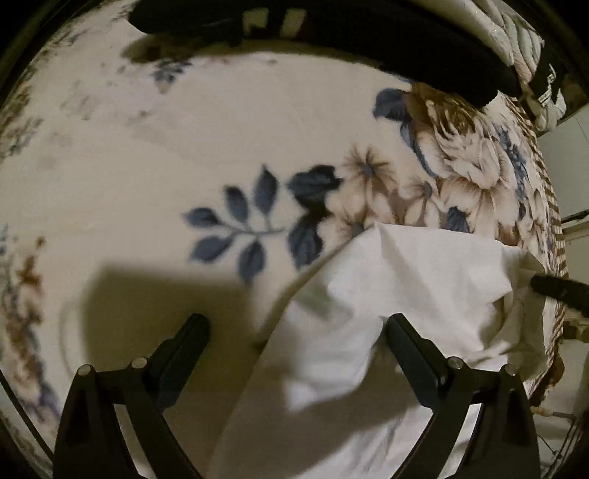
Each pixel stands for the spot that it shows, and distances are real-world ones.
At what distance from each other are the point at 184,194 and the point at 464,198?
199 mm

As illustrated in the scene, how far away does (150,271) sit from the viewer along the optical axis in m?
0.09

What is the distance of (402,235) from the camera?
0.11 meters

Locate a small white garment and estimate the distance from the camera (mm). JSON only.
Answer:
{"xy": [405, 279], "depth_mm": 110}

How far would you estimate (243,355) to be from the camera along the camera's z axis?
0.321ft

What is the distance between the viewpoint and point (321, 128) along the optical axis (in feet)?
0.41

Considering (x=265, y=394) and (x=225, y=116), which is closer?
(x=265, y=394)

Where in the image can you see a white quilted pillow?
(515,33)

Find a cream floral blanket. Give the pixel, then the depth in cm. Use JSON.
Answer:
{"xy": [183, 140], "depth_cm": 10.8}

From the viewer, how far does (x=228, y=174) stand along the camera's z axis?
11.0cm

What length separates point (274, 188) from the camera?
0.371ft

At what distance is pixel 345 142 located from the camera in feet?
0.41

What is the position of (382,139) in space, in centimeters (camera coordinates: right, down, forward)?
(5.9, -7.4, 13.1)

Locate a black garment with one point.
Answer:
(368, 33)

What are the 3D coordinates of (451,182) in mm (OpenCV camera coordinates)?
(123, -51, 139)

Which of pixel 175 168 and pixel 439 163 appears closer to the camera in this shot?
pixel 175 168

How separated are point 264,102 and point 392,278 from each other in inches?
5.17

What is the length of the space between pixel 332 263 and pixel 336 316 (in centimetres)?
2.6

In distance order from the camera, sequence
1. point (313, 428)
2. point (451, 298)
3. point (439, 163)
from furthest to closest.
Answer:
point (439, 163) > point (451, 298) > point (313, 428)

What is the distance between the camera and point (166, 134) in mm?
107

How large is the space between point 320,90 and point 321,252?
0.382 ft
